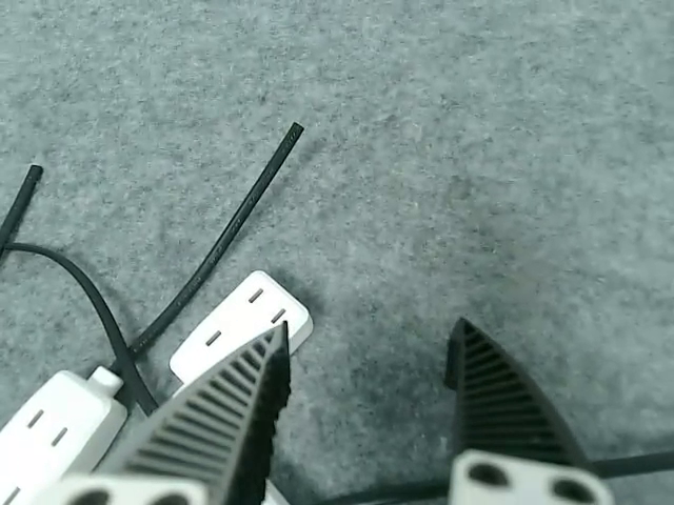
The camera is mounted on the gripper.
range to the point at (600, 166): 215mm.
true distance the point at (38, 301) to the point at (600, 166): 256mm.
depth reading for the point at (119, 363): 185mm.
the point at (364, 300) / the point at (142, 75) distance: 175mm.
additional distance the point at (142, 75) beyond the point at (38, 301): 51mm.
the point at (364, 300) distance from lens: 197mm.
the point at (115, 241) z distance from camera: 216mm.
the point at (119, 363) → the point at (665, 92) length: 275mm.
